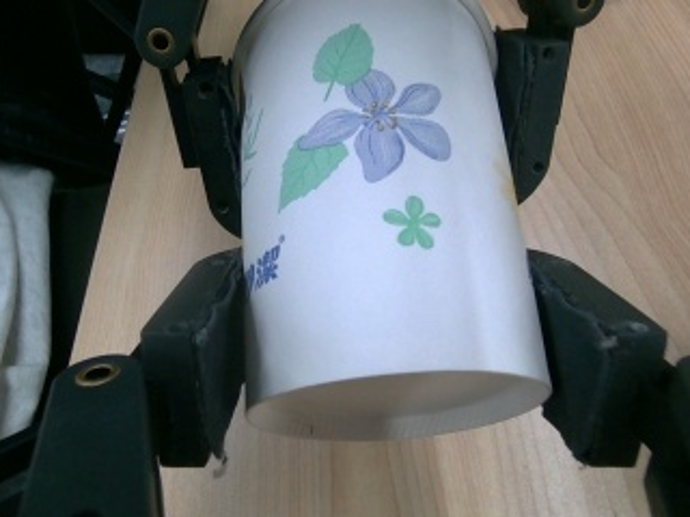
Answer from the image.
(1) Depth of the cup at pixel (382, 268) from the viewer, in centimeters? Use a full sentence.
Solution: Seen from the camera, the cup at pixel (382, 268) lies at a depth of 6.6 centimeters.
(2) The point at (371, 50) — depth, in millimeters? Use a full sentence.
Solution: From the lens, the point at (371, 50) is about 78 millimeters away.
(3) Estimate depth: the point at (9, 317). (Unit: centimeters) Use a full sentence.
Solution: The z-distance from the camera to the point at (9, 317) is 22.5 centimeters.
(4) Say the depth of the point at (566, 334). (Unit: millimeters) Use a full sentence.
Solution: The point at (566, 334) has a depth from the camera of 74 millimeters.
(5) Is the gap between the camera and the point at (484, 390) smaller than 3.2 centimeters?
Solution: no
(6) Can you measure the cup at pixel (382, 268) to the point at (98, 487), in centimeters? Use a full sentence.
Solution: Measured in 3D, the distance from the cup at pixel (382, 268) to the point at (98, 487) is 4.2 centimeters.
